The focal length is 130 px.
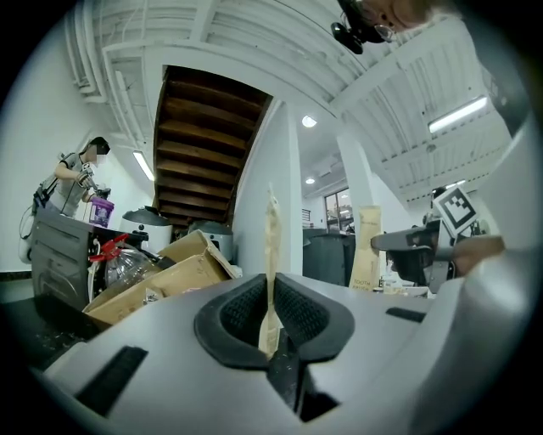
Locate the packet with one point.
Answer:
[273,242]

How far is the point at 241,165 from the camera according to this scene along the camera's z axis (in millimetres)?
1690

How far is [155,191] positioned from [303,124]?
14.433ft

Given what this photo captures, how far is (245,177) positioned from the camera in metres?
2.117

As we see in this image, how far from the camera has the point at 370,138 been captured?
1.661 metres

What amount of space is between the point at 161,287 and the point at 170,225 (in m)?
1.169

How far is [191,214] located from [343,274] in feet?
7.625

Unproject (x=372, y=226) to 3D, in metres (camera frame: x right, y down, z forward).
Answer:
(0.200, 0.024, 0.210)

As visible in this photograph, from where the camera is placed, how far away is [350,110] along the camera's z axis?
1294mm

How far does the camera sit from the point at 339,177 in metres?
5.945

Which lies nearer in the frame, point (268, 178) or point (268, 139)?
point (268, 178)

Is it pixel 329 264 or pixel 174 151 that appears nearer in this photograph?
pixel 329 264

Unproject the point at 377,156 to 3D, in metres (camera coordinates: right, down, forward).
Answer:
(2.133, -1.149, 1.992)

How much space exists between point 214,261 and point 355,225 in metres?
1.338

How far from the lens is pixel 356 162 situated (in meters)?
1.233

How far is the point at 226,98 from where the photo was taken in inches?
42.36

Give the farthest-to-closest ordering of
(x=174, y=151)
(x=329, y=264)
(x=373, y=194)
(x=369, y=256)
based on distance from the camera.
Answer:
(x=174, y=151), (x=373, y=194), (x=329, y=264), (x=369, y=256)

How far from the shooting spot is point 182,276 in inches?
10.76
